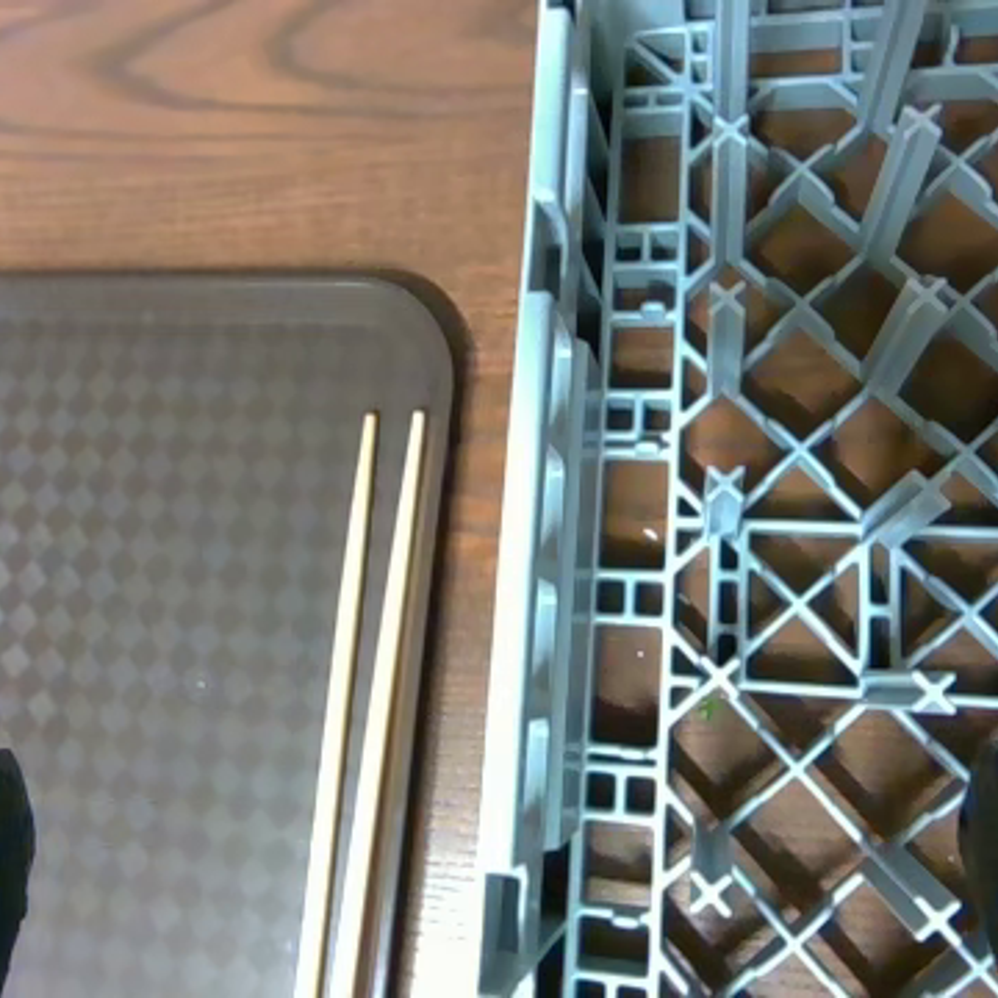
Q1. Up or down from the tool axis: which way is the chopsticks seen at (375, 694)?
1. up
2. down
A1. 2.

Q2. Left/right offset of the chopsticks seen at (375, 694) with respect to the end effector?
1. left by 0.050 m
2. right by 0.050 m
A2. 1.

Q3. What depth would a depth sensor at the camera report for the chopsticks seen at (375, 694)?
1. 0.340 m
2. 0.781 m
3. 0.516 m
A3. 1.

